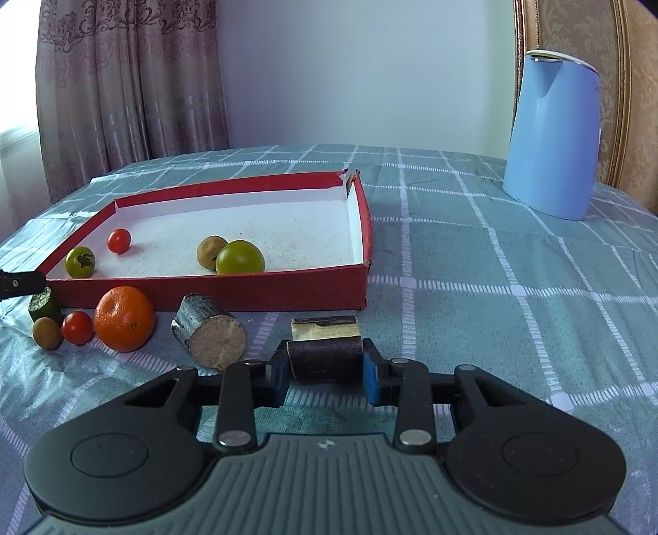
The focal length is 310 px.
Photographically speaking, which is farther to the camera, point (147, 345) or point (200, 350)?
point (147, 345)

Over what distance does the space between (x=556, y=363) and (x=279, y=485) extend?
18.6 centimetres

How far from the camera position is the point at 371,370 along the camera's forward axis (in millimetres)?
105

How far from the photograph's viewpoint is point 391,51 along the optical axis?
860mm

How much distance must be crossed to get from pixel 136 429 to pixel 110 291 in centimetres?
16.3

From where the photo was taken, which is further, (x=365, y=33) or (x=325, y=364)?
(x=365, y=33)

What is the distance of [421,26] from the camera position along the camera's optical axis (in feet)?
2.479

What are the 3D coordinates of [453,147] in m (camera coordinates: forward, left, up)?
(0.963, -0.451, 0.452)

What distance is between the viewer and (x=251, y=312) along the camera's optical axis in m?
0.204

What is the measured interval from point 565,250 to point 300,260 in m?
0.280

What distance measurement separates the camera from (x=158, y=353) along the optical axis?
0.575 feet

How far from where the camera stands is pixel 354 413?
5.46 inches

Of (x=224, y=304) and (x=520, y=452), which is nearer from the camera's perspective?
(x=520, y=452)

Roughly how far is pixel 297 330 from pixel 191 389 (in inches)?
2.55

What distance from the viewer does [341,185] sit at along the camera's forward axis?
1.125 ft

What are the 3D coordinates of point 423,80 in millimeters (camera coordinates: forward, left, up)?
(876, -336, 674)

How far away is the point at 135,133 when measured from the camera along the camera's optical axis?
0.893 meters
